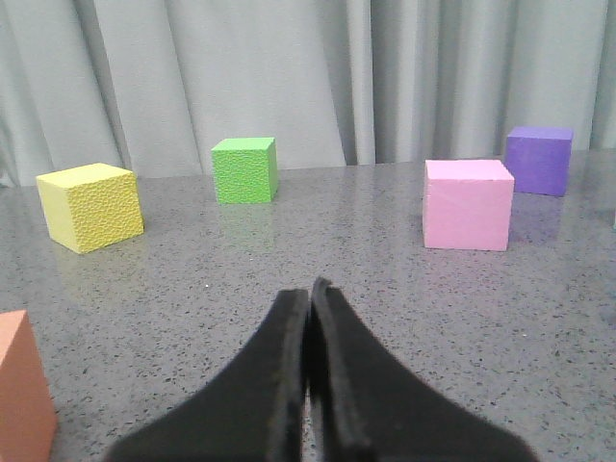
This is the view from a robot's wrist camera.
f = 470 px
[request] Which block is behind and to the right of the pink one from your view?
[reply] The purple block is behind and to the right of the pink one.
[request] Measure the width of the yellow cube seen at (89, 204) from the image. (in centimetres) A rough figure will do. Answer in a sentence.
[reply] A grasp on the yellow cube seen at (89, 204) requires a jaw opening of about 8 cm.
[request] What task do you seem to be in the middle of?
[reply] I seem to be getting ready to pick up or move one of the colored blocks, though none is in my gripper yet.
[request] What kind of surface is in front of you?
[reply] It is a gray, speckled surface that looks like a stone countertop.
